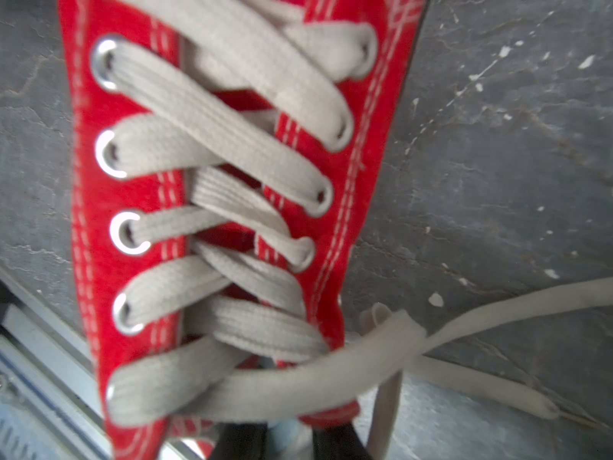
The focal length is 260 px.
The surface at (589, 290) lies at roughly 13.8 cm from the camera.
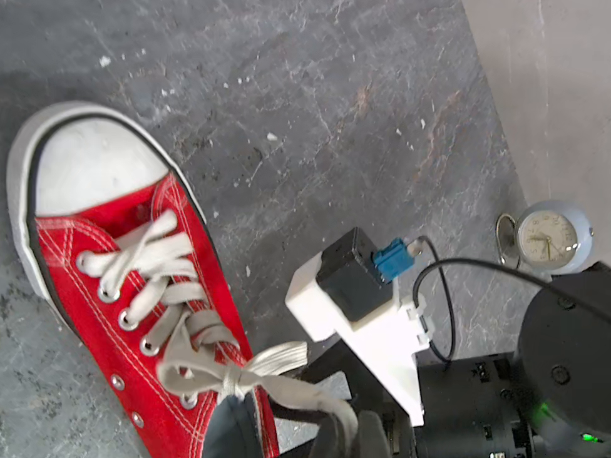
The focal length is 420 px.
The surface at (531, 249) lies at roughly 50.9 cm from the camera.
